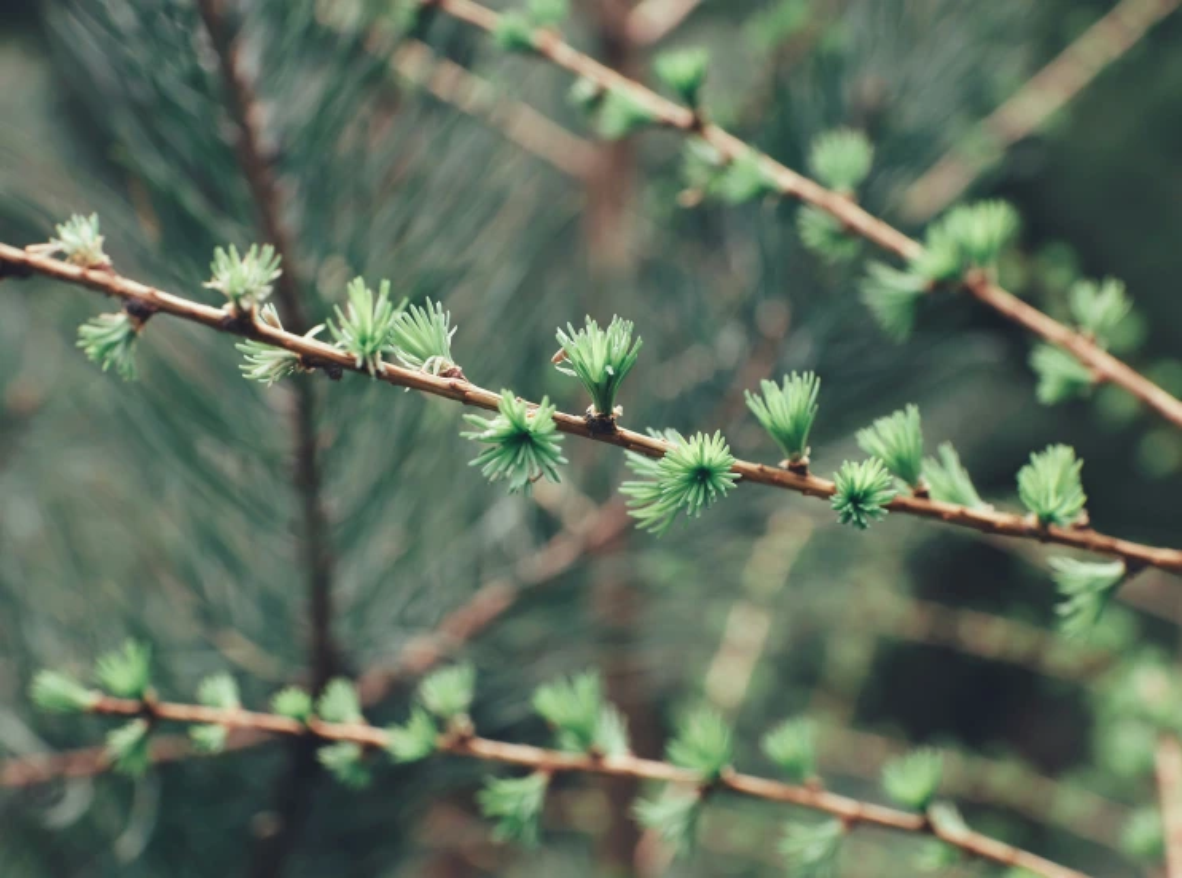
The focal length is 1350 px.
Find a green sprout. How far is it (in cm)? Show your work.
Location: (679, 482)
Edge pixels: (628, 512), (730, 451)
Apparent size = sqrt((730 - 628)^2 + (512 - 451)^2) = 119 px
True size ≈ 2.2 cm
Distance = focal length * true size / apparent size = 1350 * 2.2 / 119 = 25.0 cm
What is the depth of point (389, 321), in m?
0.250
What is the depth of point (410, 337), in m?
0.251
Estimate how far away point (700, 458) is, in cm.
24.9
